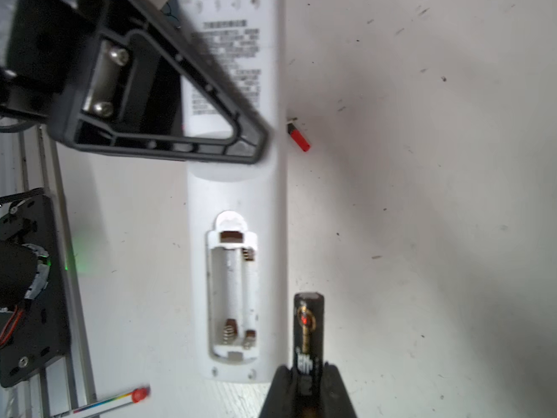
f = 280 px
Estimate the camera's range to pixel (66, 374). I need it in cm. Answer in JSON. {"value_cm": 29.8}
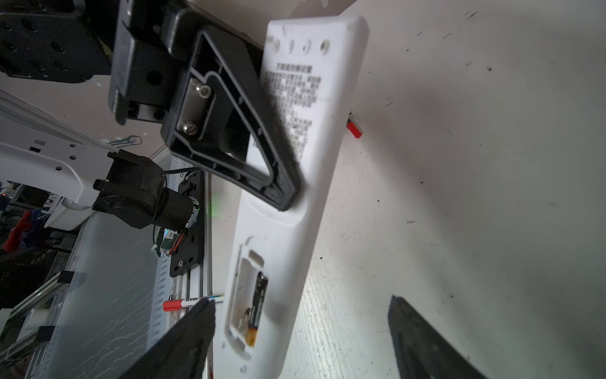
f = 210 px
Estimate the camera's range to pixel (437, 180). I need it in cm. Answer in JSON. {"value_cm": 22.4}
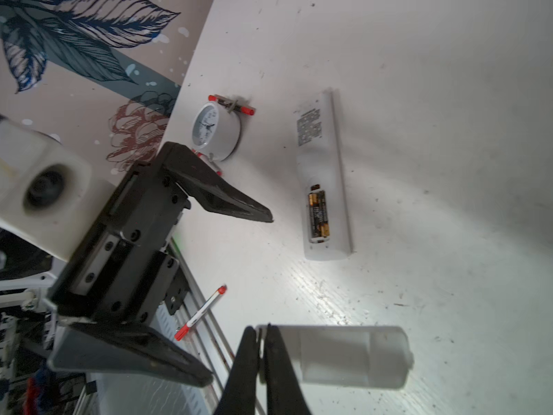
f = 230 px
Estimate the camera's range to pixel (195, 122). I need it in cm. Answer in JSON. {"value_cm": 39.8}
